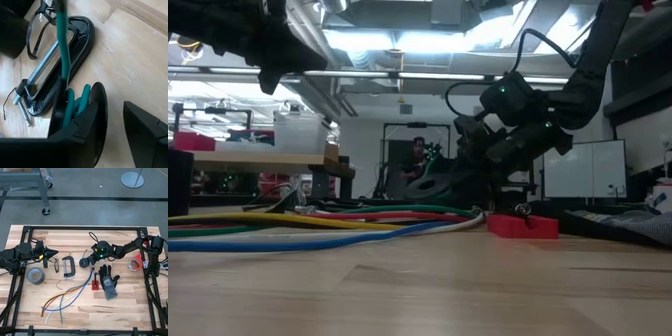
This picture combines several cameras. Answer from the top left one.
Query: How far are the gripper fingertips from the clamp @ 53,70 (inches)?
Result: 4.5in
